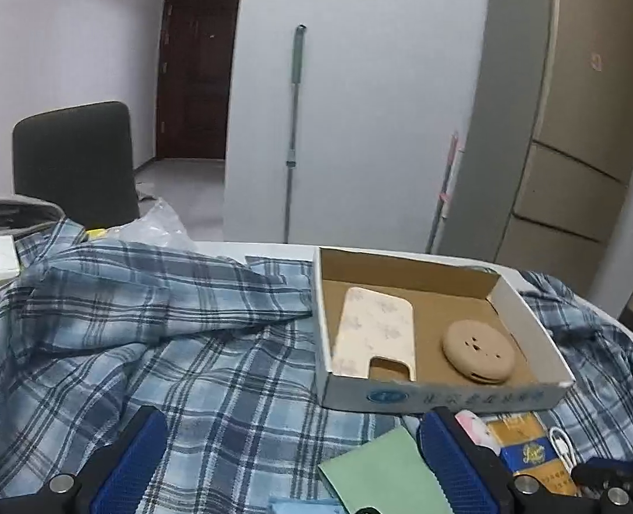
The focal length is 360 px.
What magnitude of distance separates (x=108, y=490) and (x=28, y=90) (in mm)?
2321

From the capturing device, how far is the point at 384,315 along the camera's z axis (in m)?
0.34

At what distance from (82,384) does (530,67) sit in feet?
4.26

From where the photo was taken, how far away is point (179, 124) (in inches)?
143.76

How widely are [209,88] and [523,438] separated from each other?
13.329 ft

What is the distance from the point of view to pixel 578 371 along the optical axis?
32.3 cm

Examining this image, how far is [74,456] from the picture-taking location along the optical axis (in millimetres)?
152

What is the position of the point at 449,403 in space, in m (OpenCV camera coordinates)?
(0.104, 0.108, 0.245)

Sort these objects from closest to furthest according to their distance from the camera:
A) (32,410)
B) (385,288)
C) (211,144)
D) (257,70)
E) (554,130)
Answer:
1. (32,410)
2. (385,288)
3. (554,130)
4. (257,70)
5. (211,144)

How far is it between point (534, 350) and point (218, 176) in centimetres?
347.2

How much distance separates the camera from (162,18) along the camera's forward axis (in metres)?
3.06

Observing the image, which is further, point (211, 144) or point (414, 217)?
point (211, 144)

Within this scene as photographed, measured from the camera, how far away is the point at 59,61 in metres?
1.61

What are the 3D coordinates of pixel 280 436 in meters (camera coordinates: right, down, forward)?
(-0.023, 0.121, 0.220)

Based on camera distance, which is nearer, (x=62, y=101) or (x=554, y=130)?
(x=554, y=130)

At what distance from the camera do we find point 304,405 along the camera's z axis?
0.24 metres

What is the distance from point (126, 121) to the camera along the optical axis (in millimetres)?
843

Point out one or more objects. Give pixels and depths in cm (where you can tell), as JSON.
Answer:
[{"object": "mop", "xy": [292, 134], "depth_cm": 132.3}, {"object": "tall cabinet", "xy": [575, 111]}, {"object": "green cloth", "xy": [388, 492], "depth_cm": 18.1}, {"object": "shallow cardboard box", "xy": [435, 399]}, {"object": "cream phone case", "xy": [374, 335], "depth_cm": 31.4}, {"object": "dark chair", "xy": [74, 163], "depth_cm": 77.0}]
